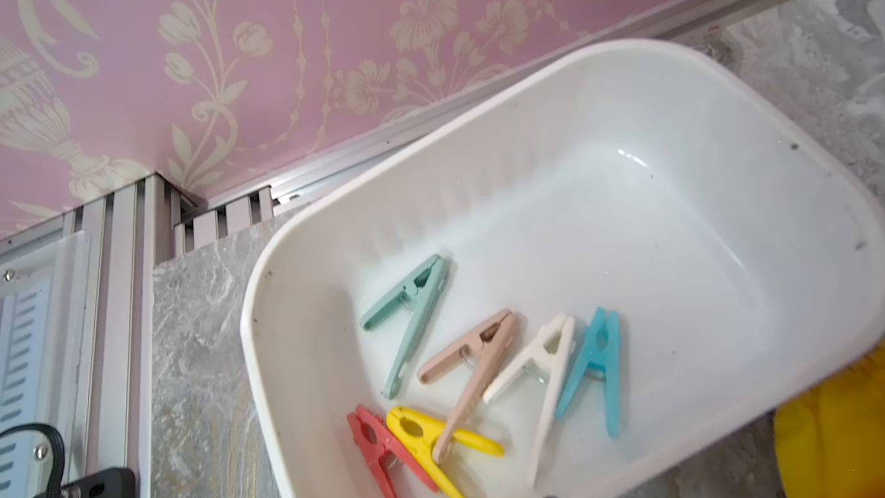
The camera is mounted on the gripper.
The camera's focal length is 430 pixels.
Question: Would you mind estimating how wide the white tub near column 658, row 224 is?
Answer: 6.4 inches.

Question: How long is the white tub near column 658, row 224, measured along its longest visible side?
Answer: 9.7 inches.

